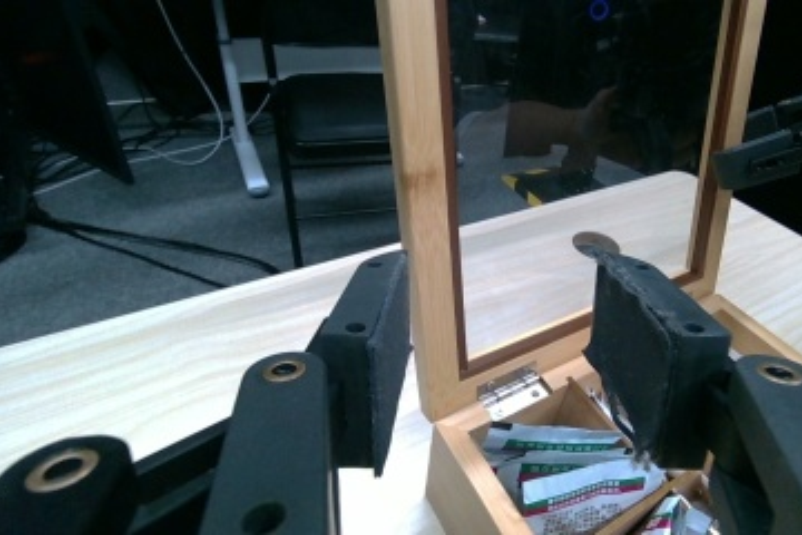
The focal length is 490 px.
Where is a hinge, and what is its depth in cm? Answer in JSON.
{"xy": [511, 393], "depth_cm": 25.4}
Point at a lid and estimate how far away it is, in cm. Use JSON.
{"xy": [500, 273], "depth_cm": 24.0}
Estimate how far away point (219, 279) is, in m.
1.287
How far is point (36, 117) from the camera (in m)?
1.475
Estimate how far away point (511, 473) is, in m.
0.224
